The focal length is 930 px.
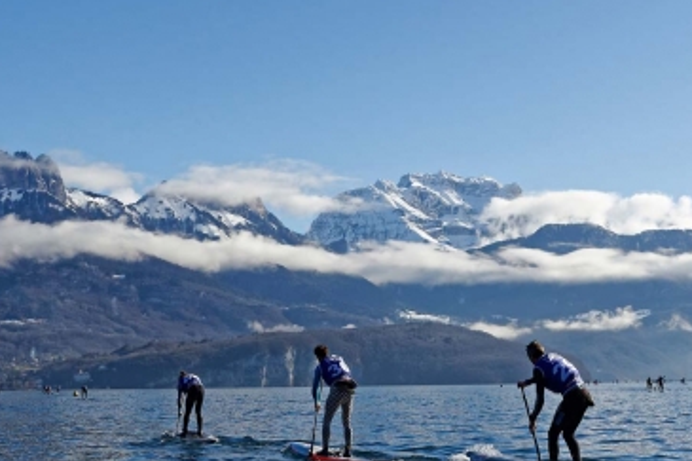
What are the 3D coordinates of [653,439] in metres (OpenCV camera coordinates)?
(15.35, 10.45, 46.33)

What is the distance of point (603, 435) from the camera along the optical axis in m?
50.3

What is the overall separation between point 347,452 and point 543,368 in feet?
31.2

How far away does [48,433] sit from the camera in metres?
57.6

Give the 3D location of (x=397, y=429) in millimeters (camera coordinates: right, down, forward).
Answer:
(3211, 12490, 58178)

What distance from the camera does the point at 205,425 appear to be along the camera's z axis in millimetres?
64984

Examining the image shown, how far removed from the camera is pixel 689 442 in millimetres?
43297

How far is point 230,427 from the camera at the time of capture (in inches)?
2409

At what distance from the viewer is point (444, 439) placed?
4718 cm

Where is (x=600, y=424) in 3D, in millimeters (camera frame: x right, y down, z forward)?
(17223, 13140, 62868)

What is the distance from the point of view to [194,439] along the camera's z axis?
45754 millimetres

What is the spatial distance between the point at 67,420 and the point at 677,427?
48.7 meters

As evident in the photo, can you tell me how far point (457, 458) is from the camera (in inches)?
1293

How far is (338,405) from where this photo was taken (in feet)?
114

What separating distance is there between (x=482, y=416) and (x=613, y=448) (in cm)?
3788
